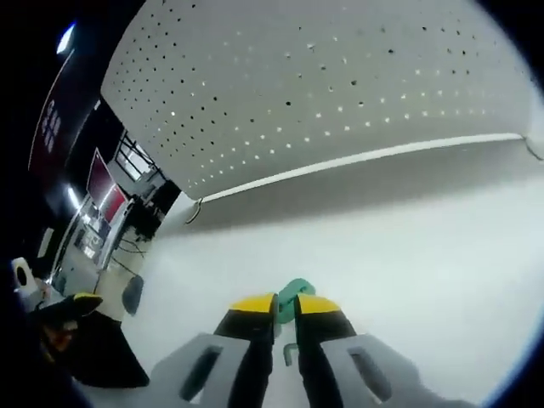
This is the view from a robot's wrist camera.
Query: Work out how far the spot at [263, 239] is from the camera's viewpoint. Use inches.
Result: 8 in or so.
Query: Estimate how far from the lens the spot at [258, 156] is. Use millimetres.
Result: Roughly 245 mm from the viewpoint.
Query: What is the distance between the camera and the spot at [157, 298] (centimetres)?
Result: That's 24 cm.
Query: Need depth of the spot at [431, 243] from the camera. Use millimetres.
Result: Close to 109 mm.
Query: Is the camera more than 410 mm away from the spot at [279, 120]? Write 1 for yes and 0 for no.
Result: 0
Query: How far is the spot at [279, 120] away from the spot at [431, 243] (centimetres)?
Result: Roughly 20 cm.
